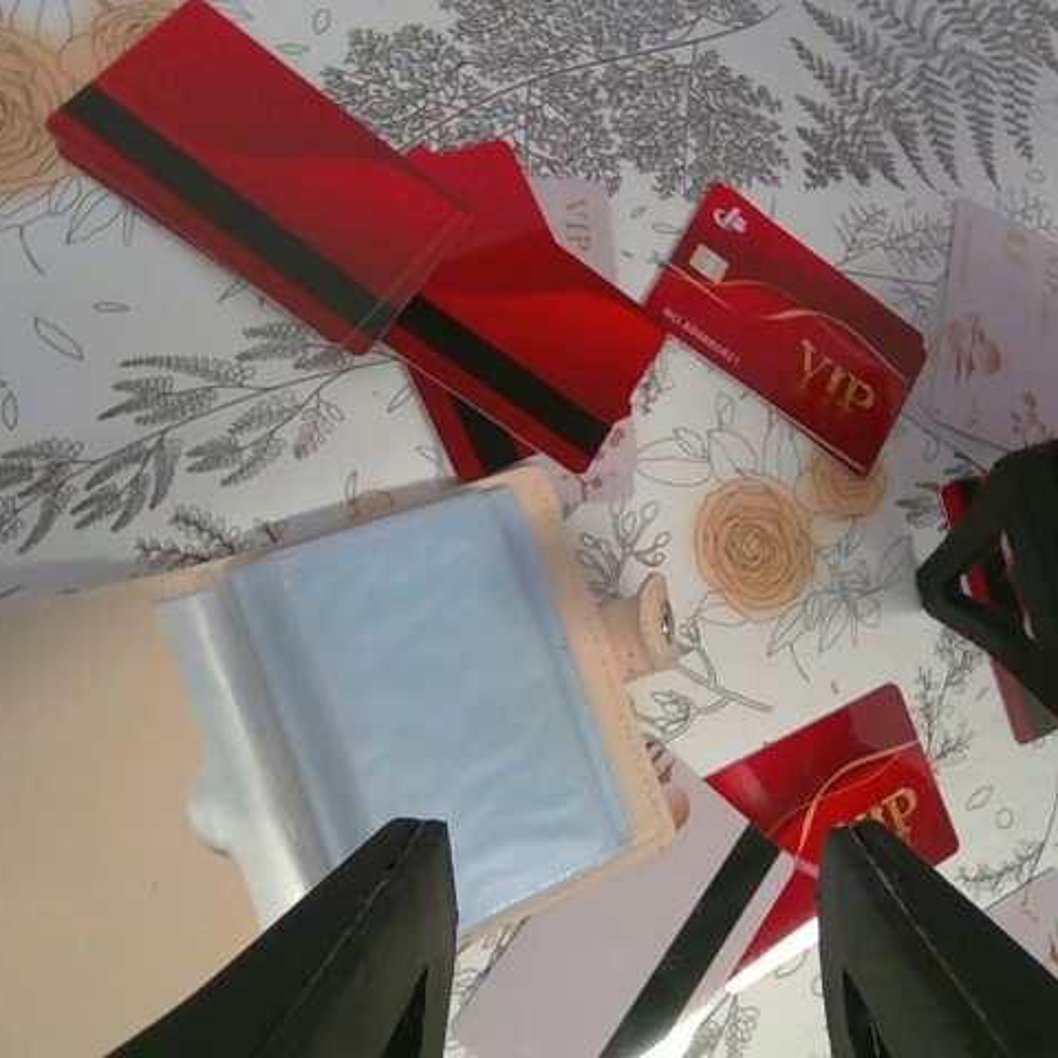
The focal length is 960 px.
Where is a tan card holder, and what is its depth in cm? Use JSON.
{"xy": [12, 737], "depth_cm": 18.1}
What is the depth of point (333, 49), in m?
0.254
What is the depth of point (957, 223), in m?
0.328
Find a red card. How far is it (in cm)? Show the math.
Location: (752, 298)
Edges: (679, 243), (899, 409)
Size in the image = sqrt((899 - 679)^2 + (409 - 243)^2) = 276 px
Physical size ≈ 8.6 cm
Distance = focal length * physical size / size in the image = 960 * 8.6 / 276 = 29.9 cm
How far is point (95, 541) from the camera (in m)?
0.213
